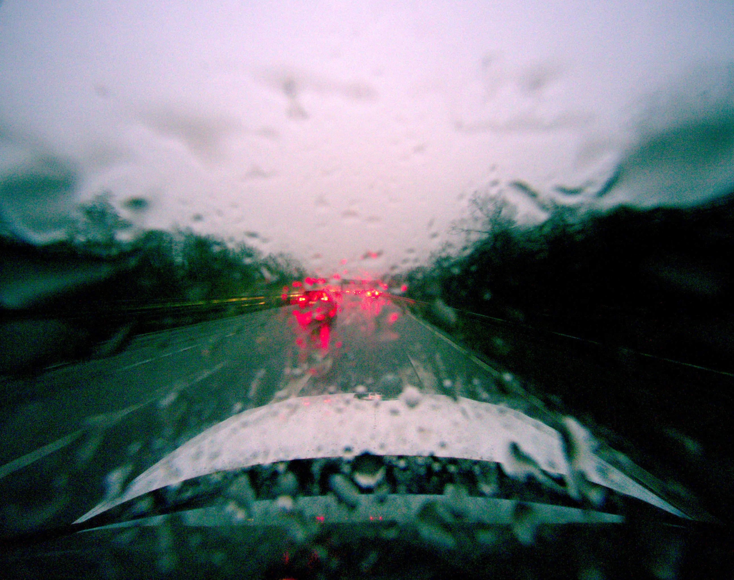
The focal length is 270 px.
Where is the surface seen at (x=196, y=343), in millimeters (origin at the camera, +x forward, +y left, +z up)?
(7961, 5106, -1585)

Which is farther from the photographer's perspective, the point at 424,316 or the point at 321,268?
the point at 321,268

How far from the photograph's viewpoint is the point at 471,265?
18895 millimetres

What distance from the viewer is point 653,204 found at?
890 centimetres

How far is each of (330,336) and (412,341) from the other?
771 cm

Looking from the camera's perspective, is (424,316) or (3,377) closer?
(3,377)

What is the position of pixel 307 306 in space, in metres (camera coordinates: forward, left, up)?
(14.57, 3.45, -0.96)

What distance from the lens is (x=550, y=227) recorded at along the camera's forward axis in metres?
16.2

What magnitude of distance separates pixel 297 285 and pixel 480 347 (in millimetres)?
10091

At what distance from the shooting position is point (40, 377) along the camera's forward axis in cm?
507

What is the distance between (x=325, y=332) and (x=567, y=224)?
578 inches

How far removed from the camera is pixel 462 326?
1066 centimetres

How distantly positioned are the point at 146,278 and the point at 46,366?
43.8m

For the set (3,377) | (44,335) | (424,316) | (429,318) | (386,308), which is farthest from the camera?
(386,308)

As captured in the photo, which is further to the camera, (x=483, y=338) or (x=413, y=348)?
(x=483, y=338)

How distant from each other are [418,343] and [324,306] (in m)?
8.09

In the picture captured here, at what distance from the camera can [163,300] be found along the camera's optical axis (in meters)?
13.4

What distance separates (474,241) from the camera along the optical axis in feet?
63.1

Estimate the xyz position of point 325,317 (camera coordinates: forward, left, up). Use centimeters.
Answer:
(1471, 249, -156)

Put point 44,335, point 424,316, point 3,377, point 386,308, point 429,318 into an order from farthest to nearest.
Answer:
point 386,308, point 424,316, point 429,318, point 44,335, point 3,377

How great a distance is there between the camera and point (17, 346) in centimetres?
729

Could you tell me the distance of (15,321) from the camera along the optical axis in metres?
8.13

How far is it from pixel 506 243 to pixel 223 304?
64.9 feet
